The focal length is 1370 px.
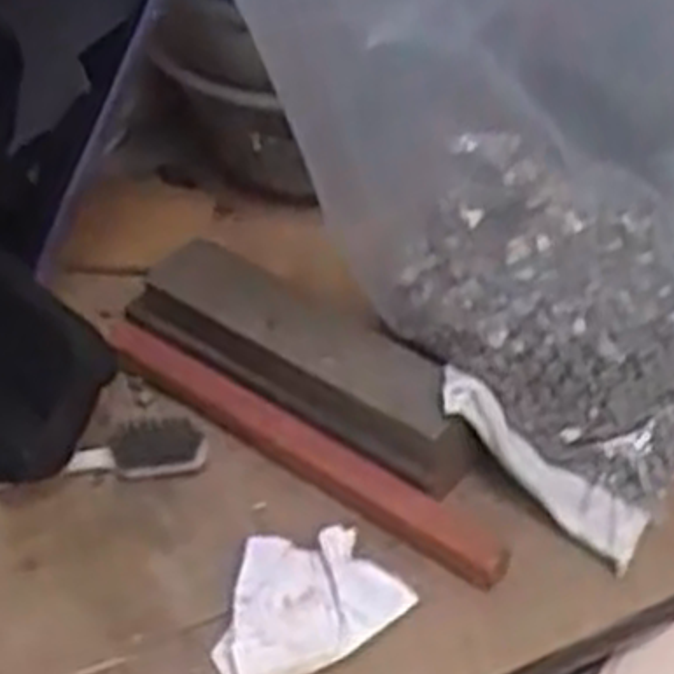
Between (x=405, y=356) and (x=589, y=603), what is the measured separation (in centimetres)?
9.0

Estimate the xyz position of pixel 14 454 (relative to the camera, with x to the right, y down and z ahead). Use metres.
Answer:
(-0.092, 0.034, 0.405)

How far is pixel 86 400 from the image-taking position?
1.313 ft

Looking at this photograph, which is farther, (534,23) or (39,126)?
(39,126)

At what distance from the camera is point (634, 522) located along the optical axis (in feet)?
1.266

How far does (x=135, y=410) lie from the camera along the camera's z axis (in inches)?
16.84

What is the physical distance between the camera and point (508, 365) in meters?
0.381

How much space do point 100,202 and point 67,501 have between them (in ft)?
0.455

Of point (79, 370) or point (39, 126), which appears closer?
point (79, 370)

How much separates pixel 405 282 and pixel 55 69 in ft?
0.996

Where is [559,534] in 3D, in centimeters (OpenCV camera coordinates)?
(6.4, 5.7, 38.7)

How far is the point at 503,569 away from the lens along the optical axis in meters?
0.377

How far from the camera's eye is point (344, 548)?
38.4 cm

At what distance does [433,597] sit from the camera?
1.247 feet

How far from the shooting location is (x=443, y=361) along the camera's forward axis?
39.6 cm

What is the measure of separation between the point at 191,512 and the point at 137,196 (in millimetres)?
149

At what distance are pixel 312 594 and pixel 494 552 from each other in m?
0.052

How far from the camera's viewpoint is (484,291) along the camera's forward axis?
40.7 cm

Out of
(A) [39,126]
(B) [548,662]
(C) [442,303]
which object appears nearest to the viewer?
(B) [548,662]

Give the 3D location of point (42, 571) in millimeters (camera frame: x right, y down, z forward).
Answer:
(-83, 67, 395)

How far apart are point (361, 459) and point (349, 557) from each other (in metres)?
0.031

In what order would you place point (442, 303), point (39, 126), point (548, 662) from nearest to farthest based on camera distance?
1. point (548, 662)
2. point (442, 303)
3. point (39, 126)
